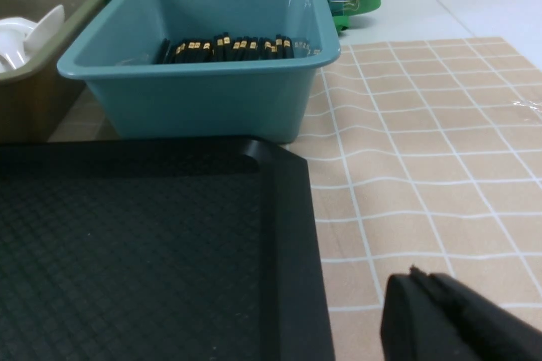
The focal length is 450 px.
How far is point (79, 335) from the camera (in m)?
0.27
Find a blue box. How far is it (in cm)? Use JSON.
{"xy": [203, 100], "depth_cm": 37.6}
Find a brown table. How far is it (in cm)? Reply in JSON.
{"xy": [448, 175], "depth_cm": 37.1}
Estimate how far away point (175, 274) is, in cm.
29.9
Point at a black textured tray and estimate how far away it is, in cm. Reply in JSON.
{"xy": [97, 250], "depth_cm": 31.9}
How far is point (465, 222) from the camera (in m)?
0.33
